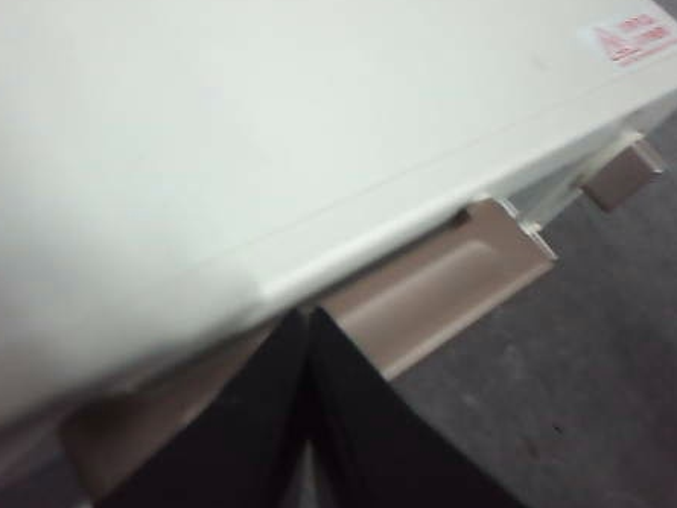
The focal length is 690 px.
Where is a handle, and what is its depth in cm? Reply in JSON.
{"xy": [449, 289], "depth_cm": 18.2}
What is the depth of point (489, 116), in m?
0.215
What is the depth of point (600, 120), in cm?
23.1
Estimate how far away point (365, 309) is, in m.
0.171
